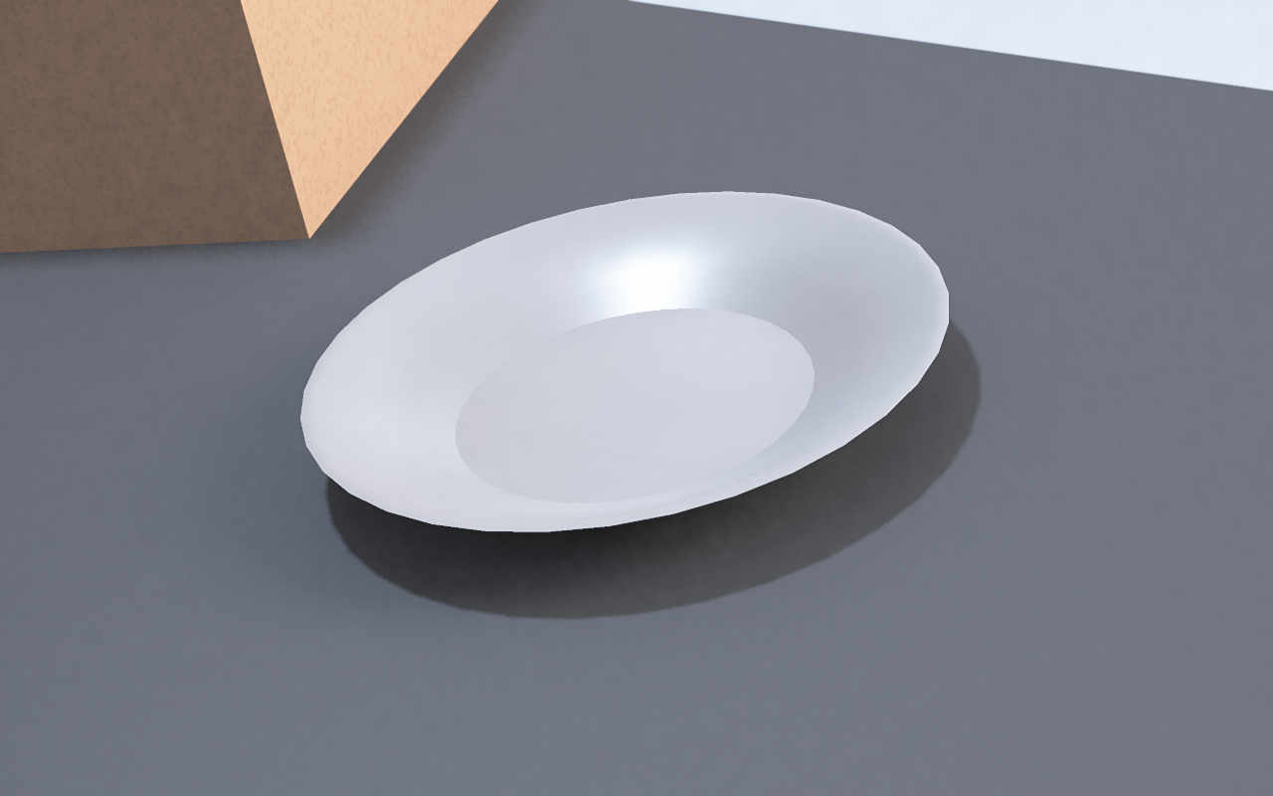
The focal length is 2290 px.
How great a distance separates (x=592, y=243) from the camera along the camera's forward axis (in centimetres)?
65.7

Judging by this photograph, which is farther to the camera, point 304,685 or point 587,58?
point 587,58

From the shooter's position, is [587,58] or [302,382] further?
[587,58]

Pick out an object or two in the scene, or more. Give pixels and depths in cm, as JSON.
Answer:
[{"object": "plate", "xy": [625, 361], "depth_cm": 61.9}]

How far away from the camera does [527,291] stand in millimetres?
648

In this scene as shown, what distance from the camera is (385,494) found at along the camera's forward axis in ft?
1.813

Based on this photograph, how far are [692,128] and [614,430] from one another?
192 millimetres

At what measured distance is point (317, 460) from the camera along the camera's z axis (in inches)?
22.41

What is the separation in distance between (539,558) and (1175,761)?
168 millimetres

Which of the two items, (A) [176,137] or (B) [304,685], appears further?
(A) [176,137]

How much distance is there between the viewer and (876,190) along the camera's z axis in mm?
689

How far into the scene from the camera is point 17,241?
767mm

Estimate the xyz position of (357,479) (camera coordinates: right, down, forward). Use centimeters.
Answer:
(-6.8, 2.0, 56.0)

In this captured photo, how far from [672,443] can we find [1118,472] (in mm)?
112

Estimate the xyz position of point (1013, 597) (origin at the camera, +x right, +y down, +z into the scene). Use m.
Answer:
(0.083, 0.044, 0.504)

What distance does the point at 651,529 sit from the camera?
55.4 centimetres

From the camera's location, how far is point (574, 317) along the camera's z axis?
0.643 meters

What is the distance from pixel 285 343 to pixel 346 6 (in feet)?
0.477
